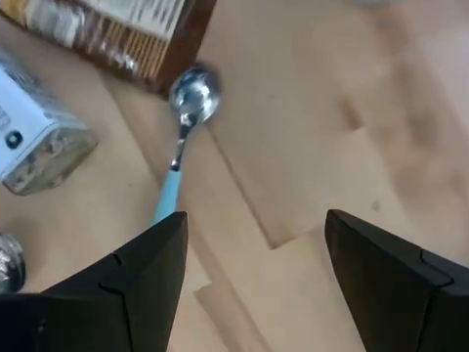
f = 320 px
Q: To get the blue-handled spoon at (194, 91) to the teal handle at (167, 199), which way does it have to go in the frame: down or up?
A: down
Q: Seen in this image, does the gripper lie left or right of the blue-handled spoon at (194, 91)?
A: right
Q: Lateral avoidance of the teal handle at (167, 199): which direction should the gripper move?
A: right
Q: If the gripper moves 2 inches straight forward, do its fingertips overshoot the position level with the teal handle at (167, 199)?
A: no
